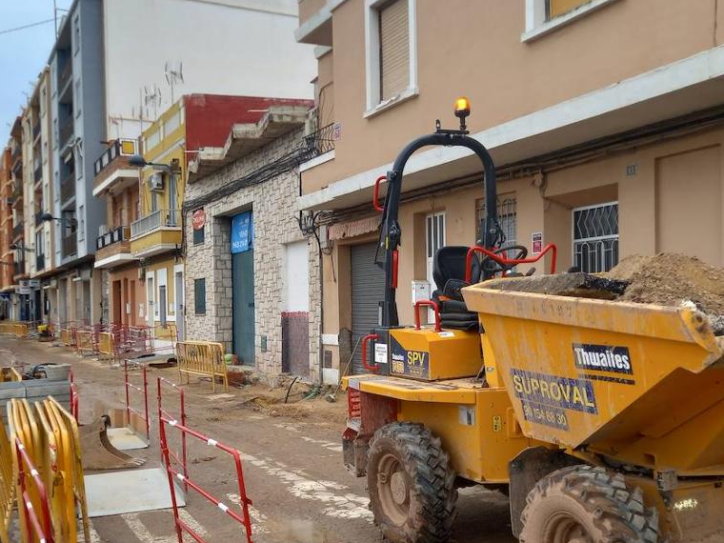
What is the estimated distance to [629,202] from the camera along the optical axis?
9.43 m

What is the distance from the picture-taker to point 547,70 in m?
9.41

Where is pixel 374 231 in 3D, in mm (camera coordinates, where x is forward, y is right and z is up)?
(15075, 244, 748)

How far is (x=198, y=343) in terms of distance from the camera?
64.2ft

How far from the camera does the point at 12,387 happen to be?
27.1 feet

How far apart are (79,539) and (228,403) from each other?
9.13 meters

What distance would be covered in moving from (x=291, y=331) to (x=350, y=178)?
588 cm

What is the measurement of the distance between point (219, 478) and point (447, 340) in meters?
4.05

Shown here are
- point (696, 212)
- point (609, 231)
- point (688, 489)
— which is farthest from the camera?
point (609, 231)

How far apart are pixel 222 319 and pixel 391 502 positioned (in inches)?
714

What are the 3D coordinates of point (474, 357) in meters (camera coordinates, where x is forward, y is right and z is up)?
(5.88, 0.83, -0.63)

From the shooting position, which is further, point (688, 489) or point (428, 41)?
point (428, 41)

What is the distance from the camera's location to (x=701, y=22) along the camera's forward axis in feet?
24.1

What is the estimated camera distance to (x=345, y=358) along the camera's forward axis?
1634 centimetres

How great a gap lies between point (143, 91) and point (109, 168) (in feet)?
16.7

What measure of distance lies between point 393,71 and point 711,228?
6.34 metres

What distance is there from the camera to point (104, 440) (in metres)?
9.43

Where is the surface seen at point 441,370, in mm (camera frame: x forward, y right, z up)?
(5799, 574, -708)

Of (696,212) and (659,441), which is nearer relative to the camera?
(659,441)

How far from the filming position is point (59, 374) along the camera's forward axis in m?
9.28

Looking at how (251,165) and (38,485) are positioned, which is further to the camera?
(251,165)

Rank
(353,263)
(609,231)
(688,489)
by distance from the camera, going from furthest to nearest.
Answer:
1. (353,263)
2. (609,231)
3. (688,489)

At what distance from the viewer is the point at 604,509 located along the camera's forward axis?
3851mm
